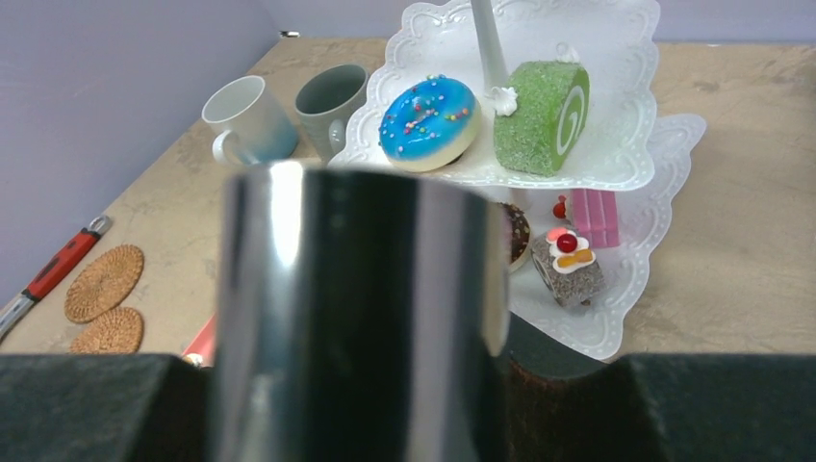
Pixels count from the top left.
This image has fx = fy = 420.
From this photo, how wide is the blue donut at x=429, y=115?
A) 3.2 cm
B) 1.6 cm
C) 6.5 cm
C) 6.5 cm
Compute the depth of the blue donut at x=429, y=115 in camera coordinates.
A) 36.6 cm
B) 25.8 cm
B) 25.8 cm
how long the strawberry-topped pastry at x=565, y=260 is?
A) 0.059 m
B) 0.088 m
A) 0.059 m
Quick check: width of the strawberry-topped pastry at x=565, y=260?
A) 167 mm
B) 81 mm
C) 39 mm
C) 39 mm
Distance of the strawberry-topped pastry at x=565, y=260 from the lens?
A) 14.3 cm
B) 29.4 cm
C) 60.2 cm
B) 29.4 cm
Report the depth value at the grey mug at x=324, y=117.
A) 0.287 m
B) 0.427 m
B) 0.427 m
